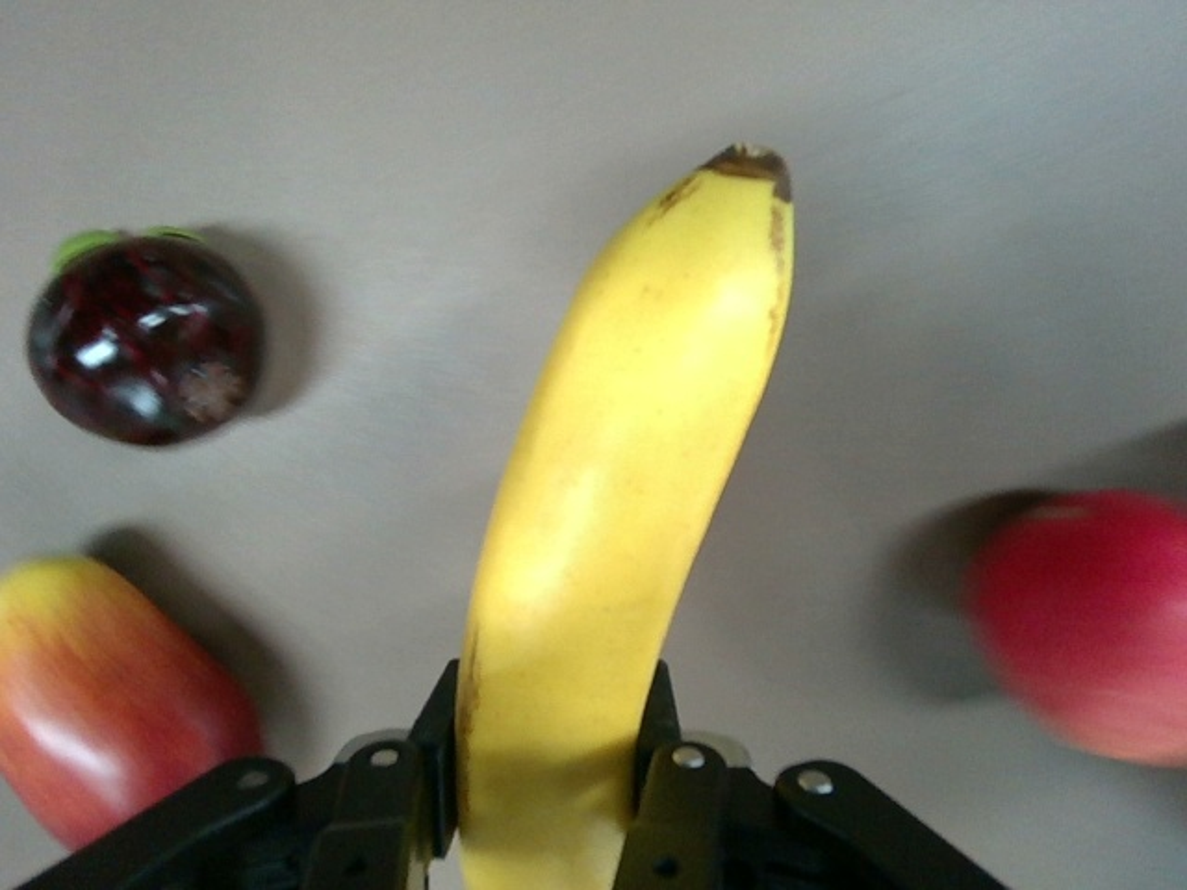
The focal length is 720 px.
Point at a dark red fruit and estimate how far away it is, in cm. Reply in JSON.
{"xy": [143, 338], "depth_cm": 18.9}
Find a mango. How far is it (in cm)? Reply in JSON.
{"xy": [102, 698], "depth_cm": 21.6}
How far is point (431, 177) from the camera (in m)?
0.226
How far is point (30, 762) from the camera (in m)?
0.214
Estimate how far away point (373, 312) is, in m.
0.236
